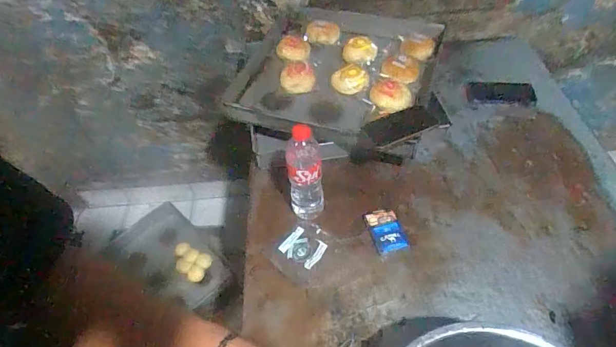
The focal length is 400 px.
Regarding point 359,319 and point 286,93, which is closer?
point 359,319

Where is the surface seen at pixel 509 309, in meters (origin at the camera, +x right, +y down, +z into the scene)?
(0.352, 0.238, 0.703)

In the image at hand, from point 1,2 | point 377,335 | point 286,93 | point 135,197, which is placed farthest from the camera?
point 135,197

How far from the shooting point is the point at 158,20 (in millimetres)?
1236

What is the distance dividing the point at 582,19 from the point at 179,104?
1420 millimetres

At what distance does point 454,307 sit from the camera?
70.3 centimetres

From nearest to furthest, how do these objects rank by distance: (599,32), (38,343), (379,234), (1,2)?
(38,343)
(379,234)
(1,2)
(599,32)

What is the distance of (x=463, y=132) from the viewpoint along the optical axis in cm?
100.8

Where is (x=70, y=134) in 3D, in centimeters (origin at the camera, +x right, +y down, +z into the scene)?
(-95.6, -15.8, 161.9)

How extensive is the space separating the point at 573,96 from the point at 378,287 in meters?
1.391

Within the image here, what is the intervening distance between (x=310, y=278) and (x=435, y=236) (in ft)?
0.901

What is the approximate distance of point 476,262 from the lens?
78.2cm

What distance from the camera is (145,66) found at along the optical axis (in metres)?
1.360

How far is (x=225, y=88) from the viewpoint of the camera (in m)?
1.329

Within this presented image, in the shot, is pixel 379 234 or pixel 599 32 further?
pixel 599 32

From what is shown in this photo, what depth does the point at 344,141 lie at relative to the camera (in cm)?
87.9

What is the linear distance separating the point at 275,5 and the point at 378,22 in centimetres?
34.2

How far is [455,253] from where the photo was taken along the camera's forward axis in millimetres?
795

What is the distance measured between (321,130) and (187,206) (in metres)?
1.180

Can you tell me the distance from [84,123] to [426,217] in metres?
1.369

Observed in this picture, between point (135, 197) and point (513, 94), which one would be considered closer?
point (513, 94)

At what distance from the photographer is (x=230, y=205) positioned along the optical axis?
1858 millimetres

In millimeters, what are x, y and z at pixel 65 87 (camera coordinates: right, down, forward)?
(-874, -312, 1449)
